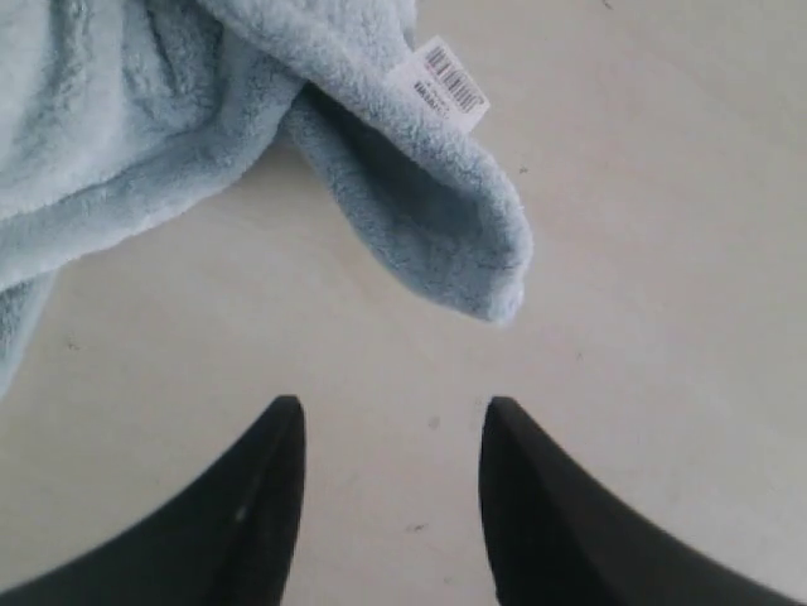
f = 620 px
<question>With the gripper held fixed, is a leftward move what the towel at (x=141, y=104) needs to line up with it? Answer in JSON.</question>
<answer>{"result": false}</answer>
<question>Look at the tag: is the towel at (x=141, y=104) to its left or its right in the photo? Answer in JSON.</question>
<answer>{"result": "left"}</answer>
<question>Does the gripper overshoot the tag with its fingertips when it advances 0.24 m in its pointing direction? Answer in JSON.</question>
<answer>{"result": true}</answer>
